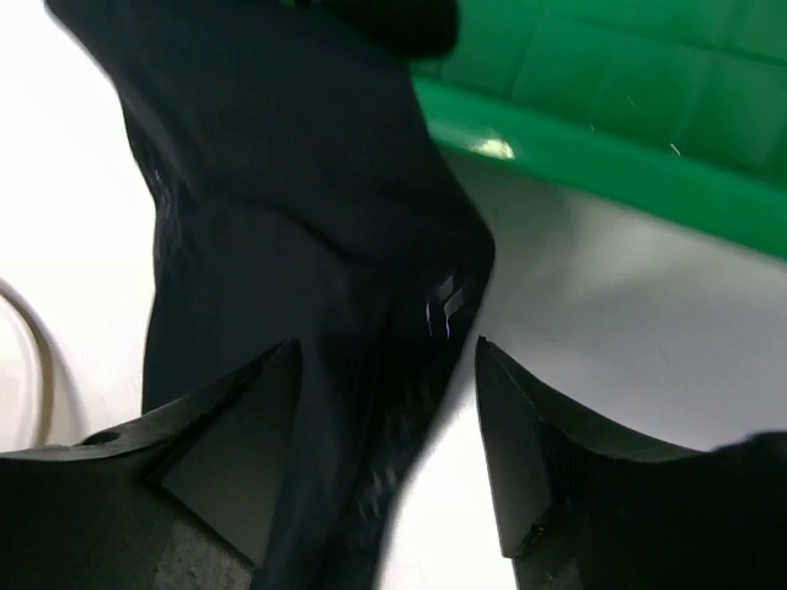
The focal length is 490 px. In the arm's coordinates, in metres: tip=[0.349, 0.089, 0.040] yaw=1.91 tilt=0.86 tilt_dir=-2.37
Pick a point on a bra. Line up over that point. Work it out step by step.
Bra: pixel (283, 209)
Going straight down, the gripper lands at: (418, 337)
Offset right in the picture ≈ -0.050 m
Offset up in the picture ≈ 0.045 m
Picture right, in the arm's axes = (cos(yaw), sin(yaw)) = (cos(1.91), sin(1.91)) = (-0.333, 0.943)
Picture up, in the arm's axes = (-sin(yaw), cos(yaw)) = (-0.943, -0.333)
Move = offset right · picture right + offset up · picture up = -0.050 · (-0.333, 0.943) + 0.045 · (-0.943, -0.333) = (-0.026, -0.062) m
Goal = tip + move = (0.349, 0.089) + (-0.026, -0.062) = (0.323, 0.027) m
Length of the move = √((-0.026)² + (-0.062)²) = 0.067 m
Already lined up (within 0.02 m)? 0.067 ≥ 0.02, so no
